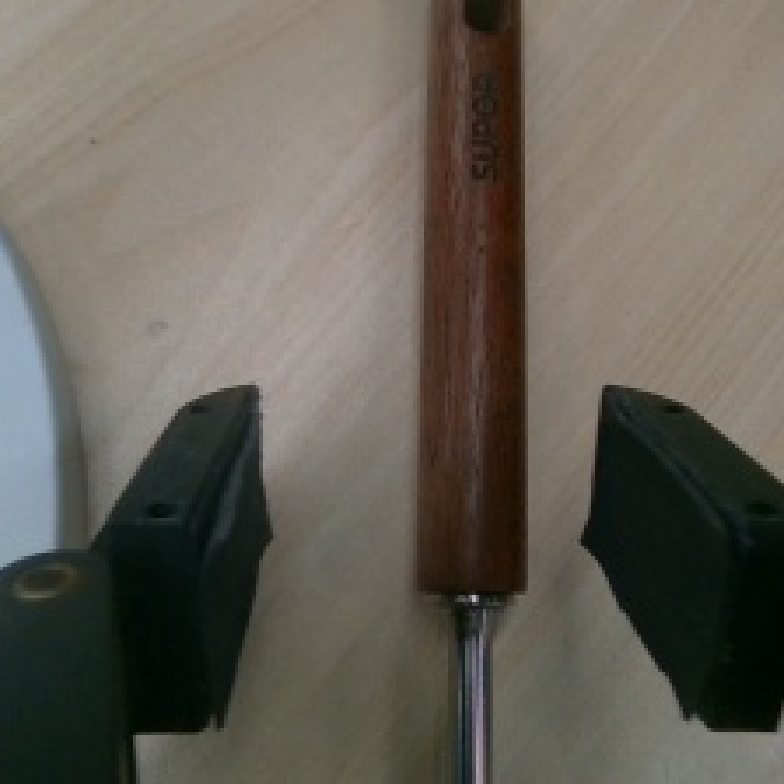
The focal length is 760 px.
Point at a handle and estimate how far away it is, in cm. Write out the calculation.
Location: (474, 327)
Edges: (425, 285), (523, 285)
Apparent size = 523 - 425 = 98 px
Physical size: about 1.6 cm
Distance from the camera = focal length * physical size / apparent size = 760 * 1.6 / 98 = 12.4 cm
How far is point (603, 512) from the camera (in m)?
0.10
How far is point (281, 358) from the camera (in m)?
0.14
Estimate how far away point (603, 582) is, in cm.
13.0
